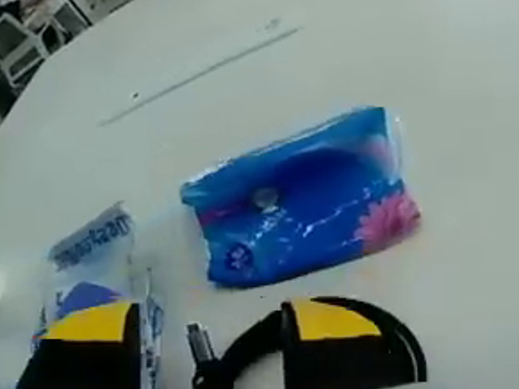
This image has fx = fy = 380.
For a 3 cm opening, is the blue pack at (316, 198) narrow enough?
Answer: no
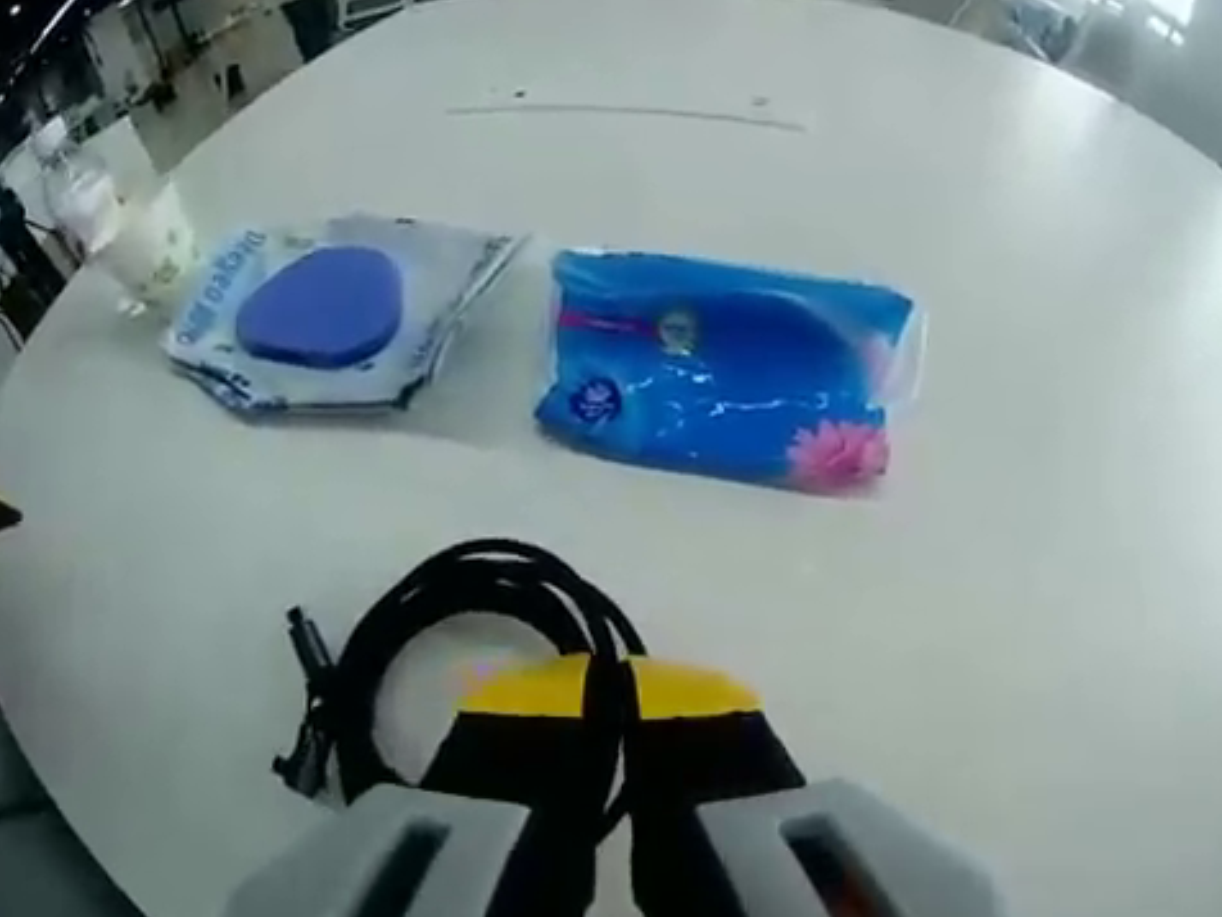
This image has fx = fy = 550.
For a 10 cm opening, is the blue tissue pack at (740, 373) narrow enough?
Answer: yes
